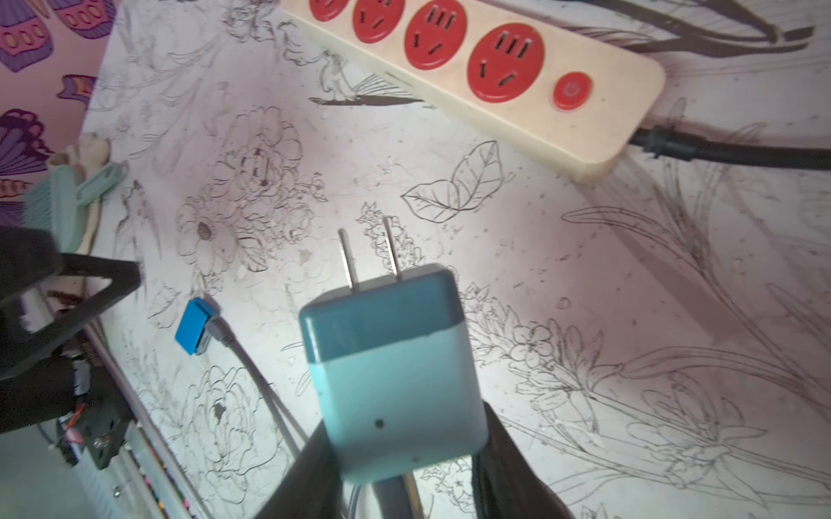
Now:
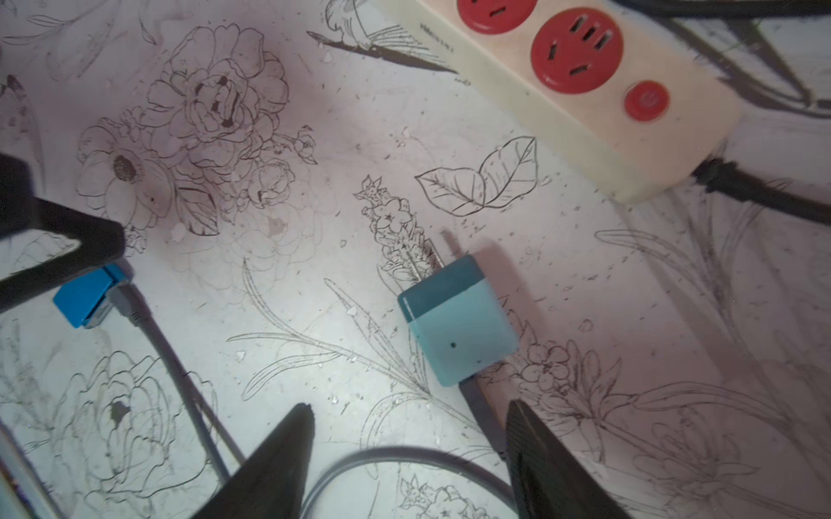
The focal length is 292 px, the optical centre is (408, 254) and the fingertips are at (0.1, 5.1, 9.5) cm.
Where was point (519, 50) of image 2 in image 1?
[457, 76]
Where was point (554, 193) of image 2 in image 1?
[519, 186]
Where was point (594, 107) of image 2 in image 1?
[525, 108]
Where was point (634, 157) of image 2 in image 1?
[566, 144]
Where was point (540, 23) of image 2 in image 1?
[470, 48]
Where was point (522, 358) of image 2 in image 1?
[508, 340]
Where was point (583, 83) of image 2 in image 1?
[512, 90]
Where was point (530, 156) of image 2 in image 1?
[494, 158]
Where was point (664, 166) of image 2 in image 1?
[596, 145]
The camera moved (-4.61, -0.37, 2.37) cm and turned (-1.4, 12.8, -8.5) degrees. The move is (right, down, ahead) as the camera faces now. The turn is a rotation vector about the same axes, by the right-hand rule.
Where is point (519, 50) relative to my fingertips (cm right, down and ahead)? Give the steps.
Same point in image 1: (457, 76)
Lens distortion: small
With the camera's turn undone = (457, 76) rotated by (1.4, -12.8, 8.5) degrees = (418, 75)
Parallax in x = 418 - 519 = -101 px
Pixels from centre = 418 - 408 = 10 px
Depth = (focal length · move right - pixels from centre · move ahead) / parallax = (292 · (-4.61) - 10 · 2.37) / (-101) = (-1346.12 - 23.7) / (-101) = -1369.82 / (-101) = 13.6 cm
Right of the camera ≈ 5.2 cm
Down from the camera ≈ -8.9 cm
From the fingertips = (right, down, depth) - fingertips = (5.2, -8.9, 13.6) - (0.1, 5.1, 9.5) = (5.1, -14.0, 4.1) cm
Between the fingers? no
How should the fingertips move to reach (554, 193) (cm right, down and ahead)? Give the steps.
Same point in image 1: (519, 186)
Lens distortion: small
With the camera's turn undone = (519, 186) rotated by (1.4, -12.8, 8.5) degrees = (458, 194)
Parallax in x = 458 - 554 = -96 px
Pixels from centre = 458 - 408 = 50 px
Depth = (focal length · move right - pixels from centre · move ahead) / parallax = (292 · (-4.61) - 50 · 2.37) / (-96) = (-1346.12 - 118.5) / (-96) = -1464.62 / (-96) = 15.3 cm
Right of the camera ≈ 7.7 cm
Down from the camera ≈ -3.0 cm
From the fingertips = (right, down, depth) - fingertips = (7.7, -3.0, 15.3) - (0.1, 5.1, 9.5) = (7.6, -8.1, 5.8) cm
Between the fingers? no
